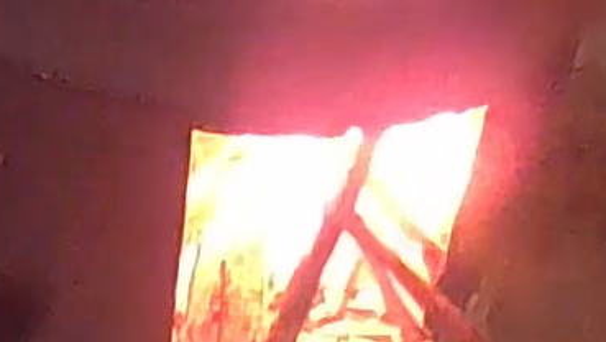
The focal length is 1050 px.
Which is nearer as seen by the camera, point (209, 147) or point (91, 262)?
point (209, 147)

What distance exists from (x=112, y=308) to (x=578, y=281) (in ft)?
2.109

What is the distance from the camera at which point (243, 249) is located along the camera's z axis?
811 millimetres

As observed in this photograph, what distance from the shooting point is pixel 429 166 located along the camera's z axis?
30.27 inches

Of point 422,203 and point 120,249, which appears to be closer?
point 422,203

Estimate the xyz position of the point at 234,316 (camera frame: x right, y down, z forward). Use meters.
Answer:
(-0.050, 0.105, 0.760)

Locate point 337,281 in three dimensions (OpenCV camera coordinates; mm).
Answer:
(26, 86, 819)

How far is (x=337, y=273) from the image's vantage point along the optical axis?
822mm

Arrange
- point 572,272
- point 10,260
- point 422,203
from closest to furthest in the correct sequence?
point 422,203 < point 10,260 < point 572,272

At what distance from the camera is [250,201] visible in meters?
0.823

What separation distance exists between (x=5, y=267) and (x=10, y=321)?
0.056 metres

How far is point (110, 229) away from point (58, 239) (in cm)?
5.5

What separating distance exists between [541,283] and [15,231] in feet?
2.321

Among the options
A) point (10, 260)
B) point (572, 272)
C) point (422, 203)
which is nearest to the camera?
point (422, 203)

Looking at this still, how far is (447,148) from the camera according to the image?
750 mm

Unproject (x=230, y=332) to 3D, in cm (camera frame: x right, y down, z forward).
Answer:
(-5.2, 11.5, 74.8)

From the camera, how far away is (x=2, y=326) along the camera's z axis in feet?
3.456

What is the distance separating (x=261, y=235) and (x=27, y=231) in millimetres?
351

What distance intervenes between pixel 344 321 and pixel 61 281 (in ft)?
1.215

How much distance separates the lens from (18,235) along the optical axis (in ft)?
3.485

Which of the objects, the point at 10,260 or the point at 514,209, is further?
the point at 514,209

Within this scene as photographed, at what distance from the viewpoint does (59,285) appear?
1069 mm

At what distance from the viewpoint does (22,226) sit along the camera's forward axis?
1.059 meters
